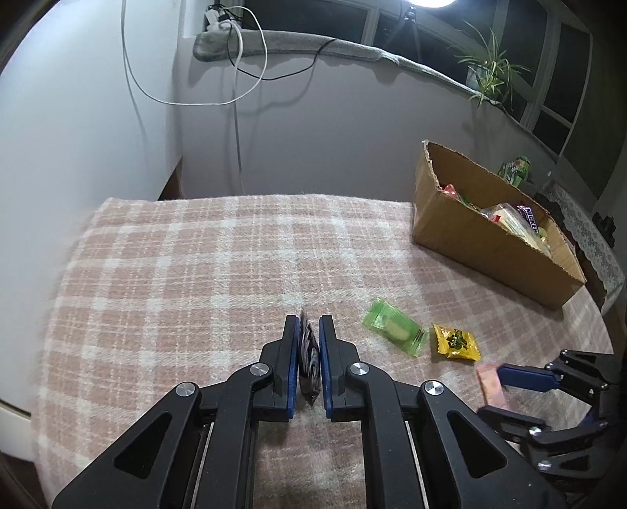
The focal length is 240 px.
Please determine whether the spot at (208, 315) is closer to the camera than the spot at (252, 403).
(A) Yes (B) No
B
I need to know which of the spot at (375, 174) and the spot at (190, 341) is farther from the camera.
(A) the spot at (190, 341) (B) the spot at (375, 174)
B
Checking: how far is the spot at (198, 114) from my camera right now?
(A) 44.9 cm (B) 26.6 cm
A
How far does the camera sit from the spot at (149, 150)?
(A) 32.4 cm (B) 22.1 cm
A
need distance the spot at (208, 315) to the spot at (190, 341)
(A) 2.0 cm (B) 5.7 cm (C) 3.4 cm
A
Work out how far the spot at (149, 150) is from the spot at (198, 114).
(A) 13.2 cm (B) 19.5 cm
B
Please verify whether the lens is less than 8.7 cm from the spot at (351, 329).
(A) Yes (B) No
B
